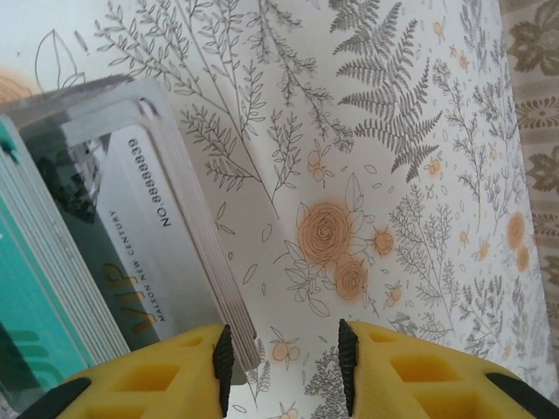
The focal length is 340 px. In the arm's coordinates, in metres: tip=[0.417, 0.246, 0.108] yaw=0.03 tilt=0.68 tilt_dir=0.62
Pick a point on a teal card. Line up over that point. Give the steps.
Teal card: pixel (34, 314)
Going straight down, the gripper lands at: (253, 318)
Gap right in the image ≈ -0.057 m
Gap up in the image ≈ 0.009 m
Image right, in the arm's axes = (cos(yaw), sin(yaw)) = (cos(0.03), sin(0.03)) = (1.000, 0.030)
Image up, in the arm's axes = (-sin(yaw), cos(yaw)) = (-0.030, 1.000)
Move = gap right * image right + gap up * image up = -0.057 * (1.000, 0.030) + 0.009 * (-0.030, 1.000) = (-0.057, 0.007) m
Target = tip + move = (0.417, 0.246) + (-0.057, 0.007) = (0.360, 0.253) m
Distance to move = sqrt((-0.057)^2 + 0.007^2) = 0.057 m
Already lined up (within 0.02 m)? 0.057 >= 0.02, so no
